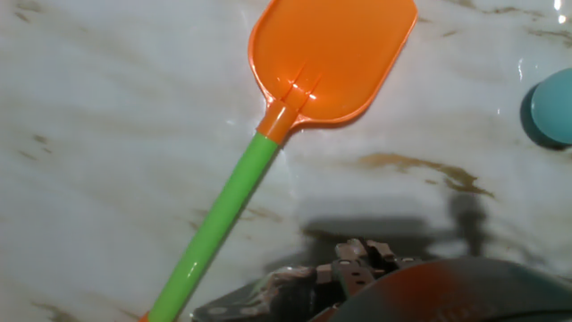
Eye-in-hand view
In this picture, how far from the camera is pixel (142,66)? Around 32.8 cm.
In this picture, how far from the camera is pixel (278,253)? Around 32.8 cm.
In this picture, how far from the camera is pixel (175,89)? Around 32.7 cm.
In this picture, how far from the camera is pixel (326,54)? Around 31.2 cm.
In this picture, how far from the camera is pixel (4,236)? Around 33.2 cm.
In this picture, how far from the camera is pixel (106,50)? Around 32.8 cm.
